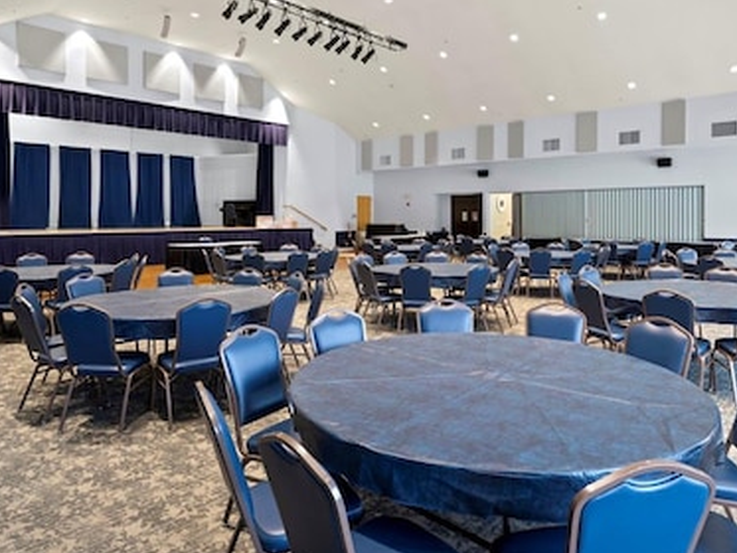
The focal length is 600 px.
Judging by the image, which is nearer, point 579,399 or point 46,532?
point 579,399

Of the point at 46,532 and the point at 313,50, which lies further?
the point at 313,50

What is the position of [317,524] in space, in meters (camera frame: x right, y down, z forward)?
(-0.13, 0.63, 1.61)

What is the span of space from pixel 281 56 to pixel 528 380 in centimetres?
1601

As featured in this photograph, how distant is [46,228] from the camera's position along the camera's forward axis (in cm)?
1738

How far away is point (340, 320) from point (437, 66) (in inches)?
518

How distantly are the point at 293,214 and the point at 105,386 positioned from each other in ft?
52.0

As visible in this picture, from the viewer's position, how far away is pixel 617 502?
4.72 feet

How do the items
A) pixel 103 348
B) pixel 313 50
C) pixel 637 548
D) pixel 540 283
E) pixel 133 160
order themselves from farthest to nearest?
pixel 133 160 > pixel 313 50 > pixel 540 283 > pixel 103 348 > pixel 637 548

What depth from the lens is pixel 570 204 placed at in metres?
18.0

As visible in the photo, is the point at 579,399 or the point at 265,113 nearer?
the point at 579,399

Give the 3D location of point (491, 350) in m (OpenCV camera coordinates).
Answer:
(0.64, 0.37, 3.10)

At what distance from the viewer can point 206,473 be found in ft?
12.1

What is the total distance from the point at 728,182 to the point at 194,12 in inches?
552

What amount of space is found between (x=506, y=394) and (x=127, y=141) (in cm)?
1913

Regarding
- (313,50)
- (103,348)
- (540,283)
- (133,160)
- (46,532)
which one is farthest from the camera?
(133,160)

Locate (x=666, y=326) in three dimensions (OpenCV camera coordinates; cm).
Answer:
(165, 27, 328)

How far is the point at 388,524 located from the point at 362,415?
1.19ft

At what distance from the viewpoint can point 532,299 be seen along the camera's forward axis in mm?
10526

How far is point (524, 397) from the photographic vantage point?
7.67 ft

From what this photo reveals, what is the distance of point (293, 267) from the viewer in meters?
9.82

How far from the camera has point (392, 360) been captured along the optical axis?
2.93 m

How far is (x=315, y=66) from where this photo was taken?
17.0m
